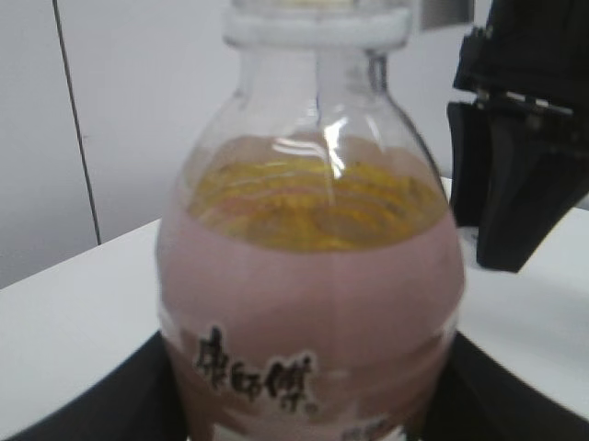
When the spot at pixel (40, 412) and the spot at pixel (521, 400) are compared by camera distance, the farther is the spot at pixel (40, 412).
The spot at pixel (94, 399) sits 3.0 inches from the camera.
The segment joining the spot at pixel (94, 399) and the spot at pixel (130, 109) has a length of 21.1 inches.
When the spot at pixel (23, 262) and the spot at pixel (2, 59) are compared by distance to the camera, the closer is the spot at pixel (2, 59).
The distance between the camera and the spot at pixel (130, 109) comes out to 22.2 inches.
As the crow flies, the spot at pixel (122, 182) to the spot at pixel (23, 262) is 5.7 inches.
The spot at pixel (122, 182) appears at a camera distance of 23.0 inches.
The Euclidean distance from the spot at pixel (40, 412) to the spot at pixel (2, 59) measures 13.2 inches.
